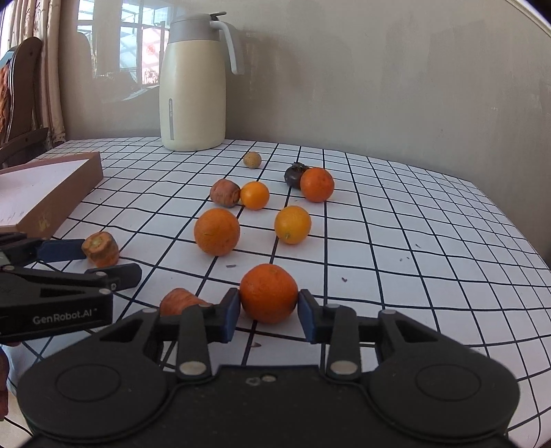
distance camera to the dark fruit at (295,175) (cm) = 33.4
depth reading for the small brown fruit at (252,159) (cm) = 38.8
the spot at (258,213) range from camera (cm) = 29.1
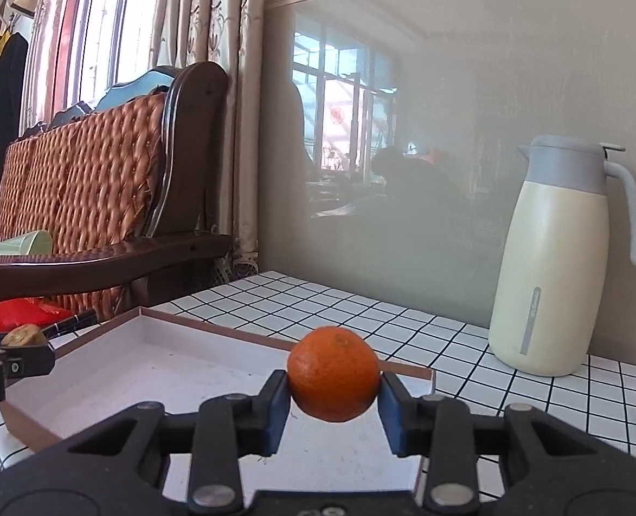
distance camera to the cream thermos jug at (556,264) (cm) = 38.7
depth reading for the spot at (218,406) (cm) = 8.7
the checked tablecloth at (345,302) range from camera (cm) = 63.2
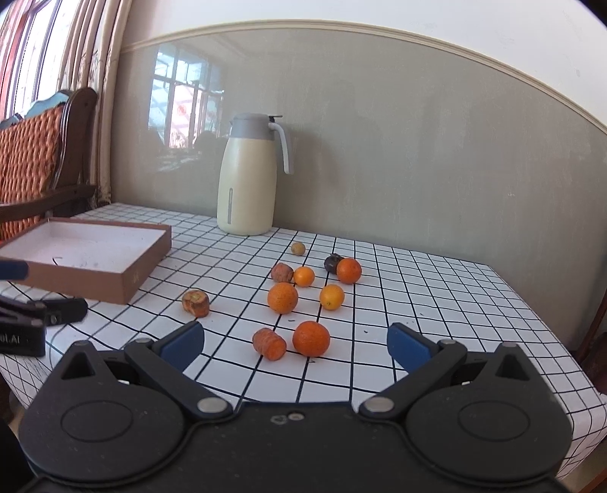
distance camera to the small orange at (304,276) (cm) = 43.6
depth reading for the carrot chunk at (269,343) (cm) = 27.5
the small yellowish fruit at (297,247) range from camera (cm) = 55.9
